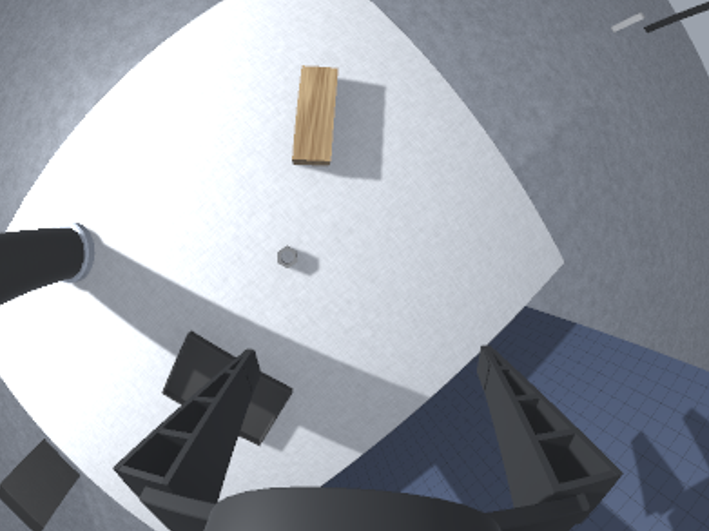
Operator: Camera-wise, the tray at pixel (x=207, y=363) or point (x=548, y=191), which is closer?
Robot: Of the tray at pixel (x=207, y=363) and point (x=548, y=191), nearest the camera position is the tray at pixel (x=207, y=363).
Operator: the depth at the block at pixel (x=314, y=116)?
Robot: Along the camera's viewing axis, the block at pixel (x=314, y=116) is 39.8 centimeters out.
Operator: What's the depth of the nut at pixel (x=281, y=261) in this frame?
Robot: The distance from the camera to the nut at pixel (x=281, y=261) comes out to 42.4 centimeters.
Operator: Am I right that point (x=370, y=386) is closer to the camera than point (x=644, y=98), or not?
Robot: yes
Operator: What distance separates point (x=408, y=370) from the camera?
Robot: Point (x=408, y=370) sits 48.1 centimeters from the camera.
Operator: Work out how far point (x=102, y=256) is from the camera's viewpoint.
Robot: The estimated depth of point (x=102, y=256) from the camera is 39.2 centimeters.
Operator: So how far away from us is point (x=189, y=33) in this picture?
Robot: The distance from the camera to point (x=189, y=33) is 38.2 centimeters.
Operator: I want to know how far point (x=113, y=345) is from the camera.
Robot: In this image, the depth of point (x=113, y=345) is roughly 40.3 centimeters.
